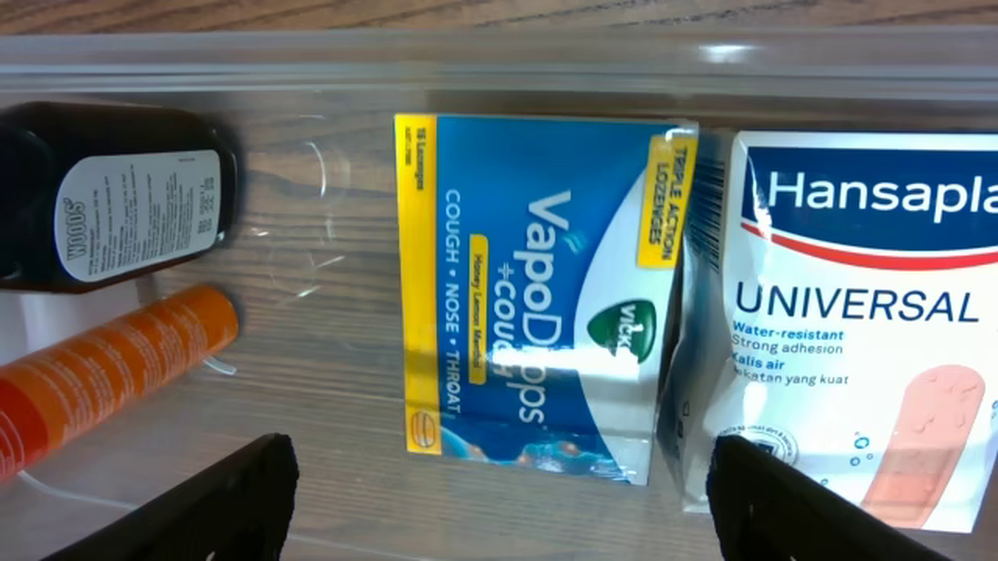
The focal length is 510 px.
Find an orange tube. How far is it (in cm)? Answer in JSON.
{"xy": [117, 374], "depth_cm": 15.9}
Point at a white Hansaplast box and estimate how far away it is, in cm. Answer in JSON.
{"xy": [859, 312], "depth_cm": 12.0}
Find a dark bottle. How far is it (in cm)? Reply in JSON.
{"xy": [109, 197], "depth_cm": 14.3}
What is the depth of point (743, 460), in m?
0.08
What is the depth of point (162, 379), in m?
0.18
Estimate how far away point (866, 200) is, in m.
0.11
